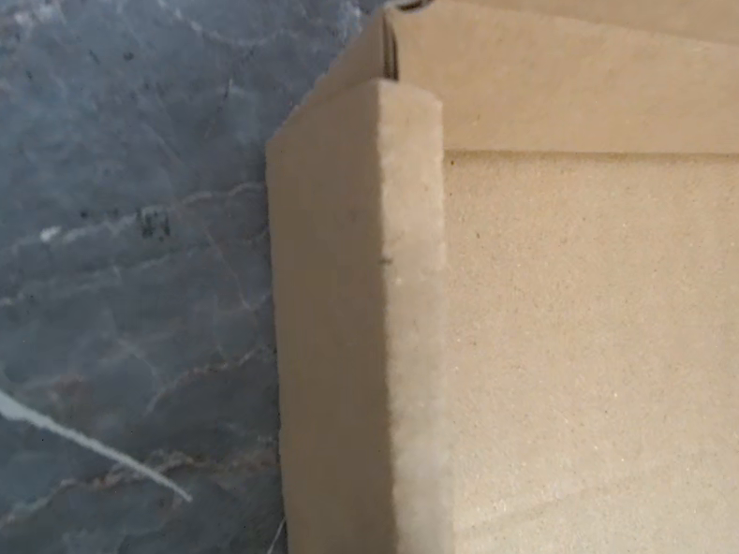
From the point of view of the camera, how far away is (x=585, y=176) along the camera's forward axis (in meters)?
0.147

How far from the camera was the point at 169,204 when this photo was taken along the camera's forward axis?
113 mm

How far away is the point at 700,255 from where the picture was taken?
0.537ft

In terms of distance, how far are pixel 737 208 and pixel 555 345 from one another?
0.233 feet

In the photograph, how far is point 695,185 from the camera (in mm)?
162

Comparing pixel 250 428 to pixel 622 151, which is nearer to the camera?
pixel 250 428

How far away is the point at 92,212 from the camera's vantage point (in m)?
0.108

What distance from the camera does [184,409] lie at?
0.115 m

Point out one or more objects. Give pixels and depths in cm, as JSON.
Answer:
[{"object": "box", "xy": [695, 412], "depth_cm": 16.5}]

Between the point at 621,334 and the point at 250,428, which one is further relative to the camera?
the point at 621,334

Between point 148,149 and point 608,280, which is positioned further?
point 608,280

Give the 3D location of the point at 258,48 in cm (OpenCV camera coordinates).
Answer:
(-2.1, -4.1, 11.9)

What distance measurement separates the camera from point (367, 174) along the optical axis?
0.076 meters

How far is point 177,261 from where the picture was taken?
0.373 ft

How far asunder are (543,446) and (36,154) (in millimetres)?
116

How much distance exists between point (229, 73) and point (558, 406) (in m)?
0.099

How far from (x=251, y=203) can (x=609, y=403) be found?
0.318ft

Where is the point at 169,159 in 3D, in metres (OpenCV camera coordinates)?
(-0.035, -0.020, 0.113)
